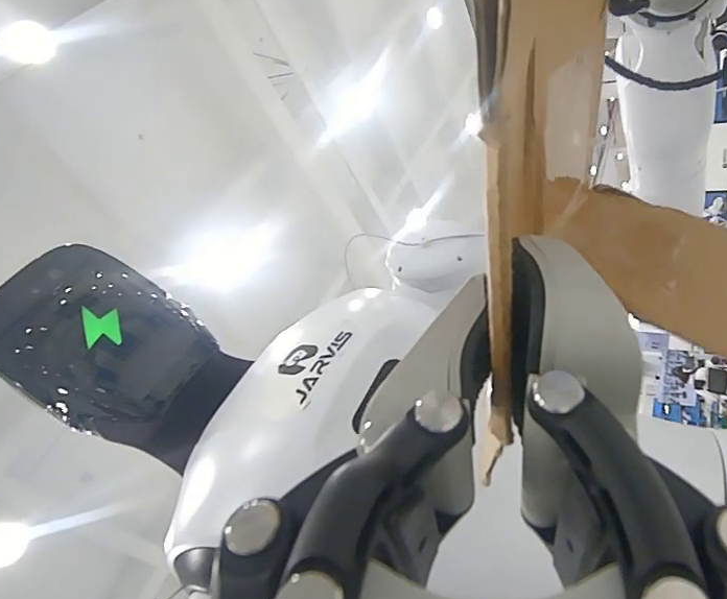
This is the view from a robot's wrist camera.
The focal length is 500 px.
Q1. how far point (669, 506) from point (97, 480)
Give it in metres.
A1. 4.703

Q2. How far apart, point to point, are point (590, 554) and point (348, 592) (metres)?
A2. 0.036

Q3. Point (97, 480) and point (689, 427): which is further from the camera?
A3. point (97, 480)

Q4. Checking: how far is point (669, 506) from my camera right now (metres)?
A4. 0.062

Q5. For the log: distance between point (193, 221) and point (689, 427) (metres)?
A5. 4.451

